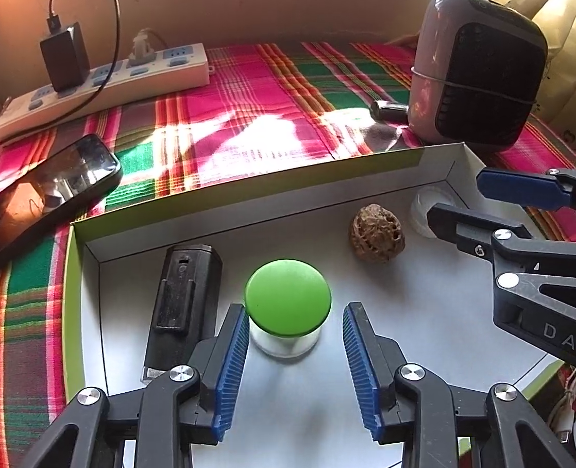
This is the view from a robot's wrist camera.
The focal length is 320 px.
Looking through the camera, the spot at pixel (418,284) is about 6 in away.
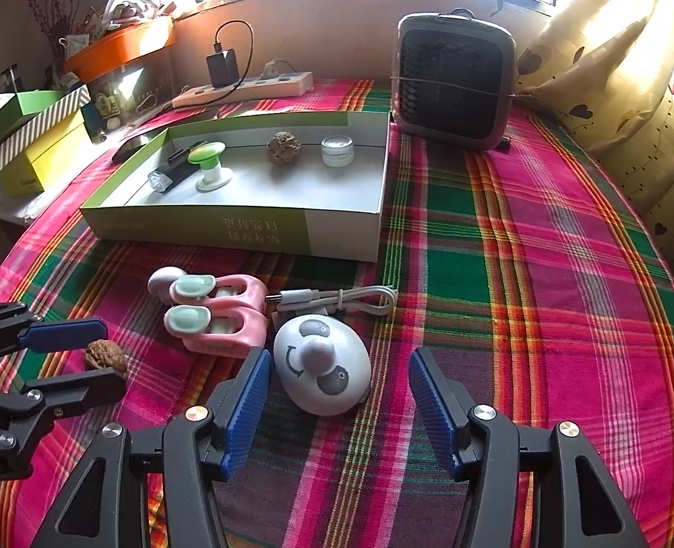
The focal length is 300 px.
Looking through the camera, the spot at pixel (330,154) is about 9 in away.
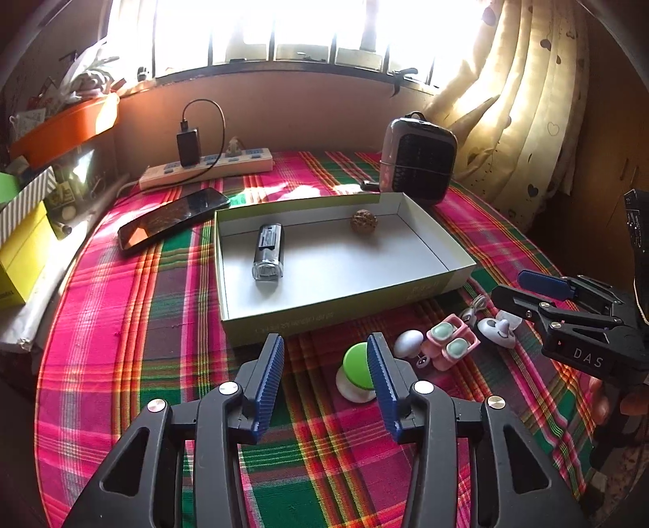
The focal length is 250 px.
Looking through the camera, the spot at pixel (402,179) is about 13 in away.
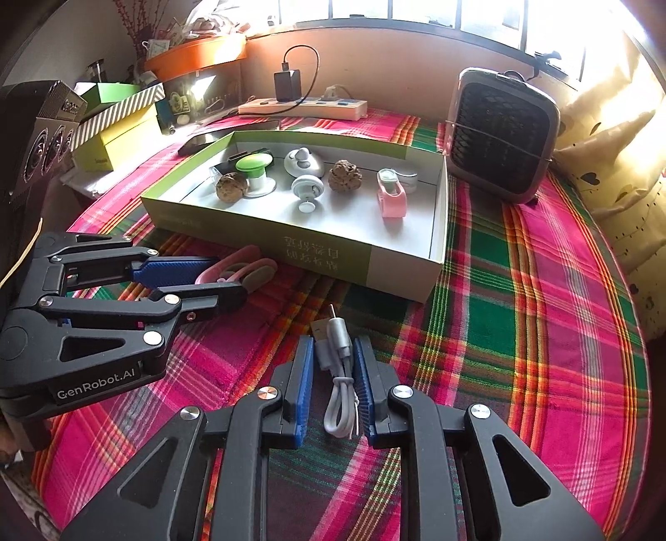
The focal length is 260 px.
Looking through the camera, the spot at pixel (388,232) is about 7 in away.
